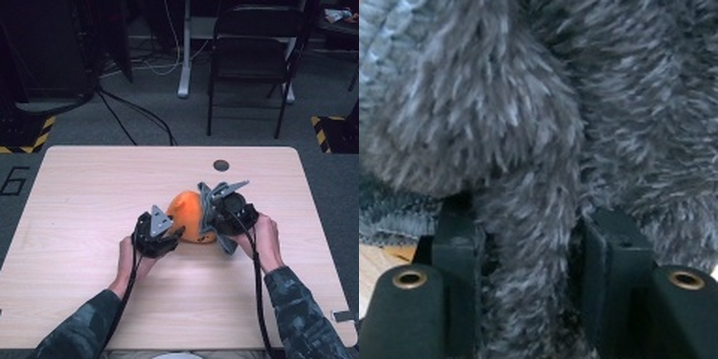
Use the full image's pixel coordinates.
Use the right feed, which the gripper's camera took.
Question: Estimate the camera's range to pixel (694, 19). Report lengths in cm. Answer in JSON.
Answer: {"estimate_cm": 7.7}

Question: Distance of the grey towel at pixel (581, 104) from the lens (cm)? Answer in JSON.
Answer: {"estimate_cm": 8.0}

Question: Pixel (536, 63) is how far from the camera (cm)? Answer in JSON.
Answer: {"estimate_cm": 7.2}

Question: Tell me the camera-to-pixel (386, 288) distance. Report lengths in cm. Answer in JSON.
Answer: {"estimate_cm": 6.4}

